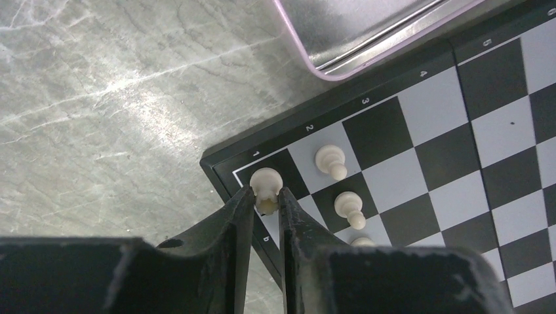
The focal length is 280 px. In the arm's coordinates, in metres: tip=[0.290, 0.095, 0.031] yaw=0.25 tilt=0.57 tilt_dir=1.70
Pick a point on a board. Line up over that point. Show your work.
Board: pixel (438, 123)
Going straight down, the gripper lands at: (265, 191)
Error right in the image ≈ 0.094 m
Error up in the image ≈ 0.035 m
Image right, in the arm's axes = (cos(yaw), sin(yaw)) = (cos(0.25), sin(0.25)) = (0.969, 0.247)
Image up, in the arm's axes = (-sin(yaw), cos(yaw)) = (-0.247, 0.969)
Move = error right × image right + error up × image up = 0.094 × (0.969, 0.247) + 0.035 × (-0.247, 0.969) = (0.082, 0.057) m
Target = tip + move = (0.290, 0.095) + (0.082, 0.057) = (0.372, 0.152) m
Length of the move = √(0.082² + 0.057²) = 0.100 m
Lined up before the move (within 0.02 m)? 0.100 ≥ 0.02, so no
